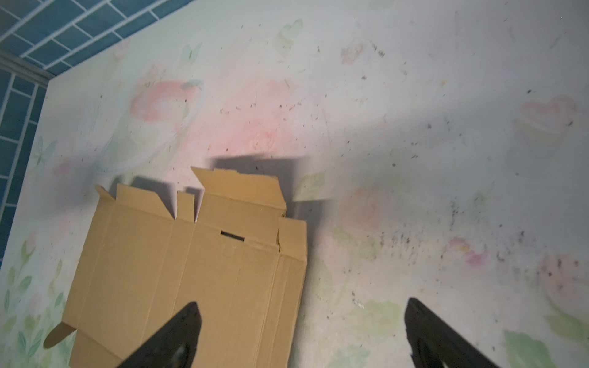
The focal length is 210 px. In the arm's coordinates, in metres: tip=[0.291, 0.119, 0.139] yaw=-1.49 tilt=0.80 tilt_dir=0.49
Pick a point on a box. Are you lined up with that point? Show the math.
Box: at (156, 262)
Spot straight below the gripper: (345, 277)
Gap right in the picture ≈ -0.273 m
Gap up in the picture ≈ 0.009 m
Picture right, in the arm's axes = (cos(yaw), sin(yaw)) = (cos(-1.49), sin(-1.49)) = (0.081, -0.997)
Picture up, in the arm's axes = (-sin(yaw), cos(yaw)) = (0.997, 0.081)
Move = gap right * picture right + gap up * picture up = -0.273 * (0.081, -0.997) + 0.009 * (0.997, 0.081) = (-0.013, 0.273) m
New position = tip + move = (0.291, 0.119) + (-0.013, 0.273) = (0.278, 0.392) m
Distance to move = sqrt((-0.013)^2 + 0.273^2) = 0.273 m
Lined up (within 0.02 m)? 0.273 >= 0.02, so no
